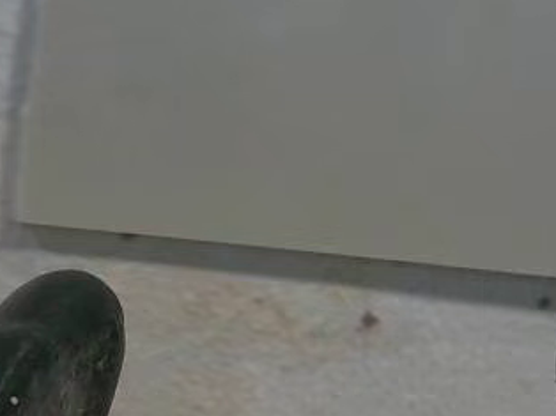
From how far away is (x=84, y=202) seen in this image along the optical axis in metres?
0.18

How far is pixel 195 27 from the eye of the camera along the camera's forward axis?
0.552 feet

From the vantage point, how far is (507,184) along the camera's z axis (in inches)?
7.73

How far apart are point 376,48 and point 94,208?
78mm

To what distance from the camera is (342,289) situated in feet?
0.66

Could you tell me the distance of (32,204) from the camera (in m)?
0.17

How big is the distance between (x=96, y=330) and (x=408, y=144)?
11.8 cm

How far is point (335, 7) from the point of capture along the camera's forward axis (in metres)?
0.17

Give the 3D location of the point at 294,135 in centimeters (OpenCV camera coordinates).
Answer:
(0.4, -1.8, 18.1)

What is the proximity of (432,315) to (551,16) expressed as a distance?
0.284 ft

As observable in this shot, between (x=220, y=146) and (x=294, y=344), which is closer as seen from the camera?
(x=220, y=146)

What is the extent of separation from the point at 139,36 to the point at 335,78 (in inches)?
1.86

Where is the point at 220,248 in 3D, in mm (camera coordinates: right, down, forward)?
(-15, 11, 188)

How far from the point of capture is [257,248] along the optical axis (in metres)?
0.19

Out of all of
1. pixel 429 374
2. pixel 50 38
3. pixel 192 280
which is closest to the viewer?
pixel 50 38

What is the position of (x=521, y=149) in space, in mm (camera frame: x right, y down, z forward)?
(65, -16, 193)

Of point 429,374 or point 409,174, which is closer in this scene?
point 409,174

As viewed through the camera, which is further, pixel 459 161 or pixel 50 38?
pixel 459 161

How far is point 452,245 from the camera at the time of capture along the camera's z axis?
199 millimetres

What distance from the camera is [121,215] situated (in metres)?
0.18

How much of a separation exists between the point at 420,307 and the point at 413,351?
0.01 meters

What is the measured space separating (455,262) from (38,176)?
11.3cm

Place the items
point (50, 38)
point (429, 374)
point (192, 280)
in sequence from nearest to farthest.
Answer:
1. point (50, 38)
2. point (192, 280)
3. point (429, 374)
